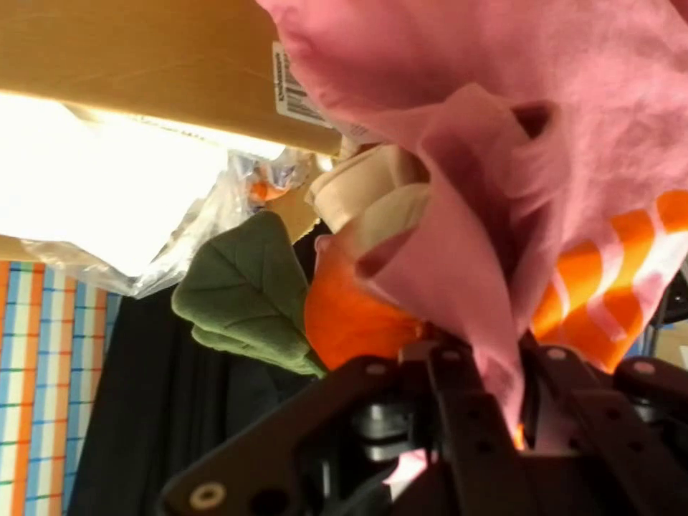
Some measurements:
- 3D dist the spot at x=182, y=408 to the spot at x=124, y=445: 78 mm
- depth reading for the spot at x=91, y=155: 420 mm
- distance the spot at x=582, y=456 to the spot at x=273, y=469: 55 mm
